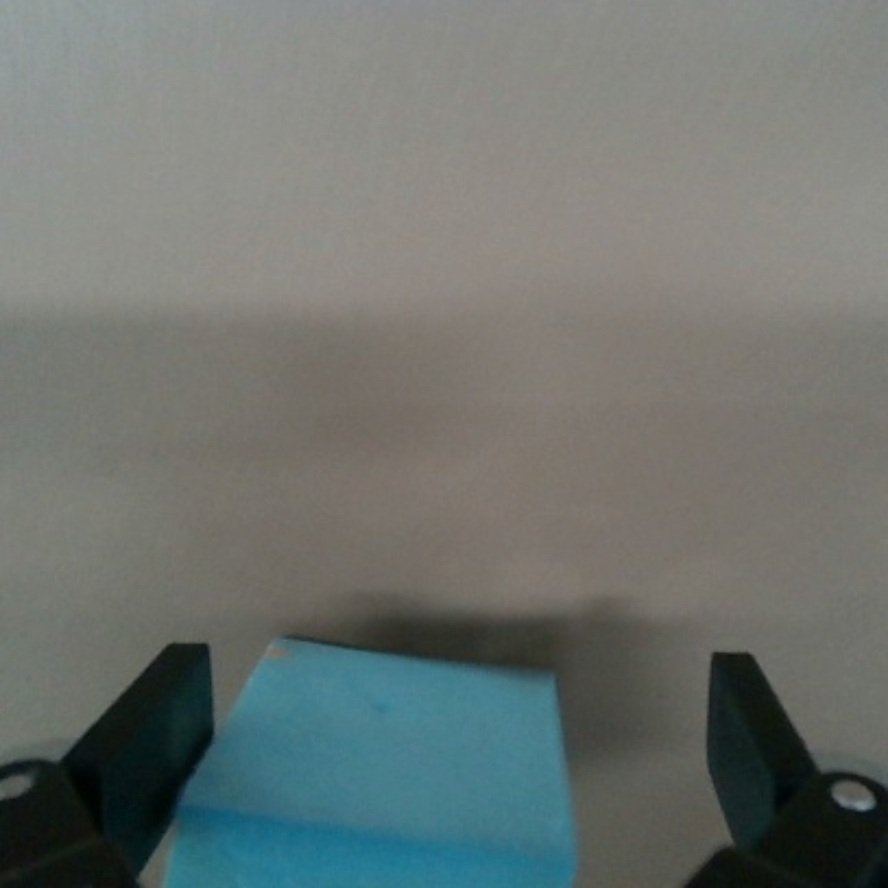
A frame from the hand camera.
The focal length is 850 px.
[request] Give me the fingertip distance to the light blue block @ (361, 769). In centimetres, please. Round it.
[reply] Around 3 centimeters.
